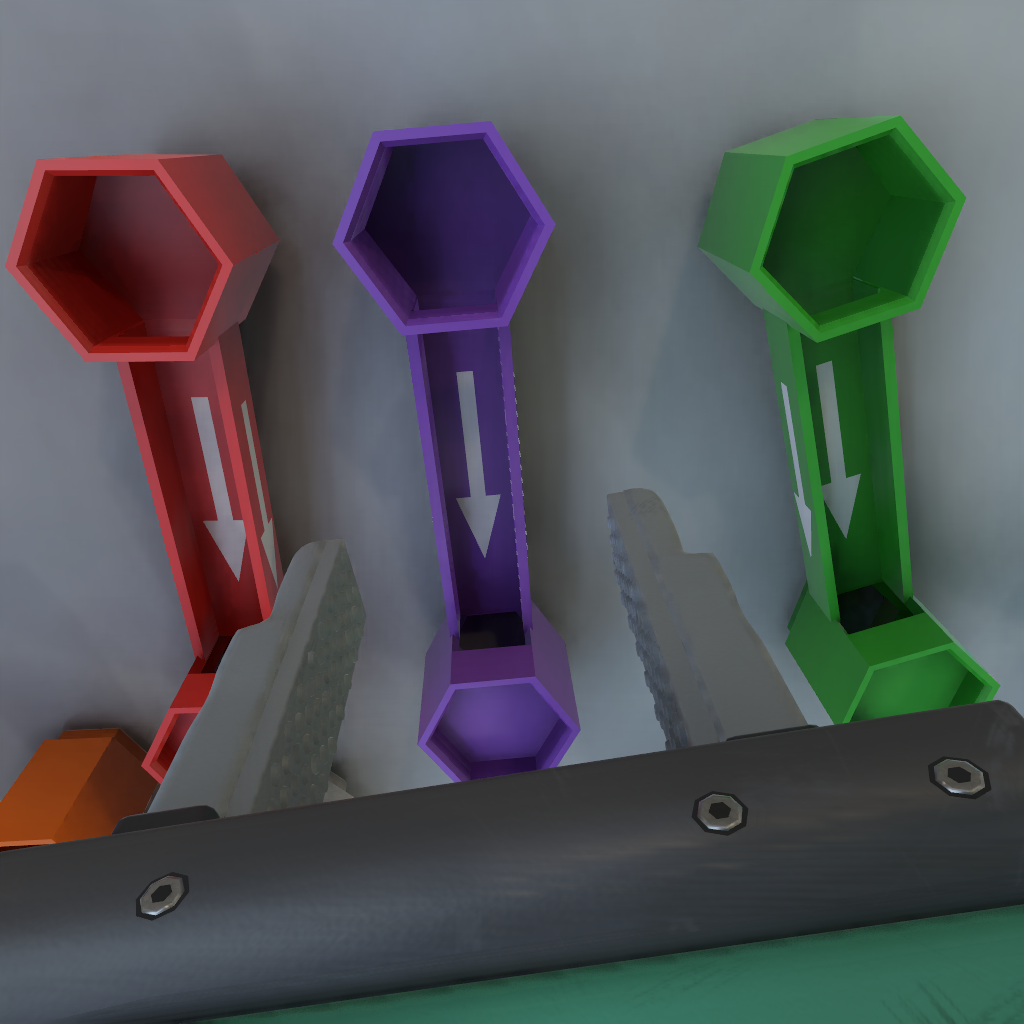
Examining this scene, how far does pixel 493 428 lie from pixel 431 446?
2.0cm

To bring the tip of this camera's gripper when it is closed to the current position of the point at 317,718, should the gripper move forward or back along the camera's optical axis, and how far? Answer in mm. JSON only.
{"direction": "back", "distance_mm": 38}

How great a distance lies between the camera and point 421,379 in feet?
0.58

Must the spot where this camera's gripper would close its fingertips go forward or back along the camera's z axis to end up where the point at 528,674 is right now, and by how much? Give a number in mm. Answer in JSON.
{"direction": "forward", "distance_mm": 33}

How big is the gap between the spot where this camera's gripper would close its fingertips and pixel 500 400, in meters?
0.05

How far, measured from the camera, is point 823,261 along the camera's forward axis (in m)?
0.18

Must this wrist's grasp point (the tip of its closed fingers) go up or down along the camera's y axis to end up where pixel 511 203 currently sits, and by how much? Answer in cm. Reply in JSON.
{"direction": "up", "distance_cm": 7.6}

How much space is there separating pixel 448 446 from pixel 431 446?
0.01 m

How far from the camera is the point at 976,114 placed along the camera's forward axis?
18.9 cm

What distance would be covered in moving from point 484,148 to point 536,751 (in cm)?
15.3

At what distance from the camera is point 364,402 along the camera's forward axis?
0.21 meters

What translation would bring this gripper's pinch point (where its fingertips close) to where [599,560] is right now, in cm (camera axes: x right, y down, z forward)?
(3.3, 0.5, 7.4)

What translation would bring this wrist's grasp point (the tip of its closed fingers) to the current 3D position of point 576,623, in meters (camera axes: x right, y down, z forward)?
(0.027, 0.026, 0.084)

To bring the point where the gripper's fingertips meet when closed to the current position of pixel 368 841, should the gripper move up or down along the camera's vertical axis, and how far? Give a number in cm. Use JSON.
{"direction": "down", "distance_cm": 2.1}

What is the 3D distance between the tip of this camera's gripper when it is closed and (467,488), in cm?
4.6

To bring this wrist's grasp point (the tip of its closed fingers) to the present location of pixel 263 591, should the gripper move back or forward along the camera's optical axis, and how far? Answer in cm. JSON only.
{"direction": "forward", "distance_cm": 4.1}

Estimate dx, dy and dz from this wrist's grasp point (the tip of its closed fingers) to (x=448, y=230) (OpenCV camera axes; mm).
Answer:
(-8, -71, 7)

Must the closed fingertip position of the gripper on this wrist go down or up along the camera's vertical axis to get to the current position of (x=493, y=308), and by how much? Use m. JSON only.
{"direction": "up", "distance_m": 0.051}

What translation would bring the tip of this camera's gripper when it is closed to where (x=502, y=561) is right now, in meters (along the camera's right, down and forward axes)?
(0.004, 0.005, 0.056)

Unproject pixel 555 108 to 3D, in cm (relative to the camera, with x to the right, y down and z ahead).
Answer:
(1.0, -9.5, 18.5)
